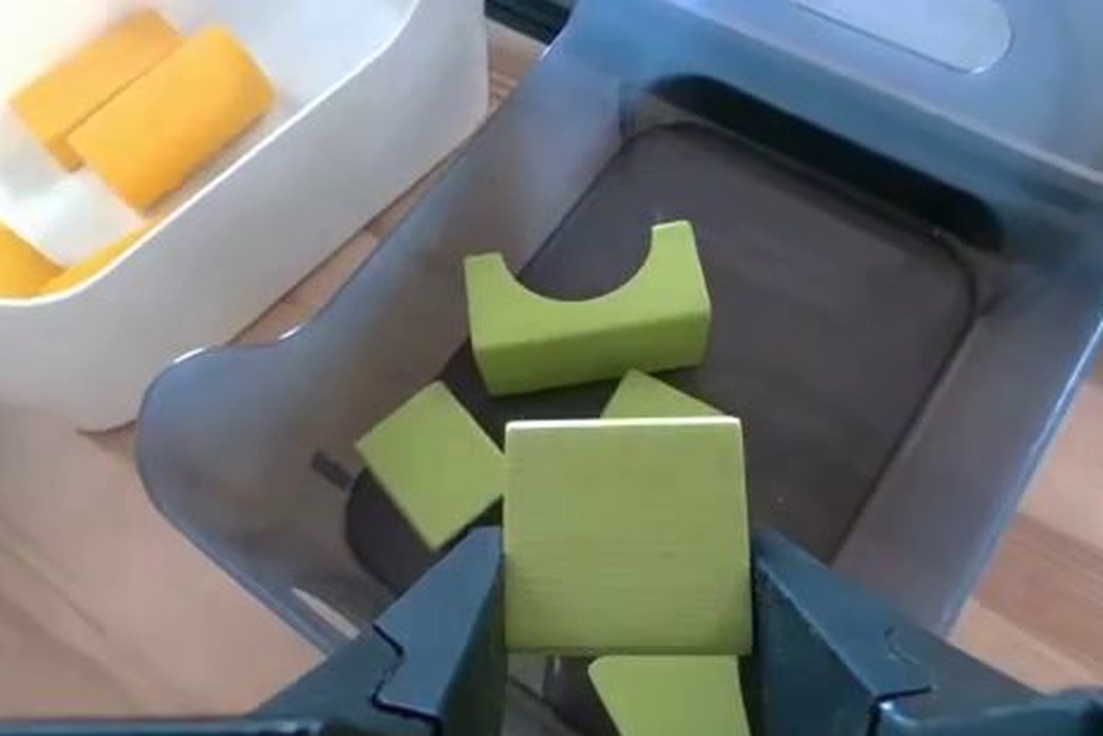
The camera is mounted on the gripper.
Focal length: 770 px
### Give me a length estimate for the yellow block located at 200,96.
That's around 2.4 in.

